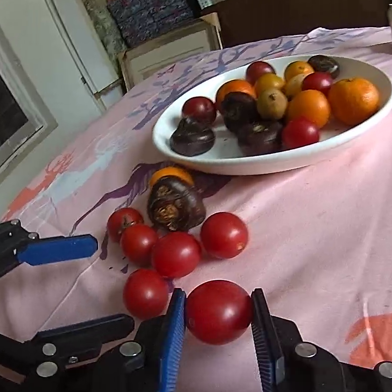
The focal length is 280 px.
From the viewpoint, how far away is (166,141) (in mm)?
286

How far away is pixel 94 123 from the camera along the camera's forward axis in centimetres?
58.4

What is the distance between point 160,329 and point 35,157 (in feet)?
4.599

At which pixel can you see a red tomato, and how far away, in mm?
(218,311), 106 mm

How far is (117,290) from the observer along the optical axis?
194 mm

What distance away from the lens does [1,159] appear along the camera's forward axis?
115.8cm

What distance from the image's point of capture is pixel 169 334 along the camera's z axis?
0.086m

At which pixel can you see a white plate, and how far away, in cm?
[328,146], 16.8 cm

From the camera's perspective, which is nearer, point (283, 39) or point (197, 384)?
point (197, 384)

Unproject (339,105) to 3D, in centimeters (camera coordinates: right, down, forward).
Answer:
(11.8, -8.0, 20.5)

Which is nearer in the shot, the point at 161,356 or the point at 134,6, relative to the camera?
the point at 161,356

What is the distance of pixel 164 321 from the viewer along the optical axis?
0.311 ft

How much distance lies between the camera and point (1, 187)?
1.071 m

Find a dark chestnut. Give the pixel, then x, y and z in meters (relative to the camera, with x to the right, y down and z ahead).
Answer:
(175, 203), at (-0.014, 0.005, 0.198)

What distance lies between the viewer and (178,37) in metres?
1.271

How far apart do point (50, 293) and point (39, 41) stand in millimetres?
1495

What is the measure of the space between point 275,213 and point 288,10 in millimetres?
1199

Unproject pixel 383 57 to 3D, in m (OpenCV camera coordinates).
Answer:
(0.289, -0.232, 0.333)

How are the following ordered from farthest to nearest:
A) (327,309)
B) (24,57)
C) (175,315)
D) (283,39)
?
(24,57) > (283,39) > (327,309) > (175,315)

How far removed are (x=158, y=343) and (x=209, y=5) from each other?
145.8 cm
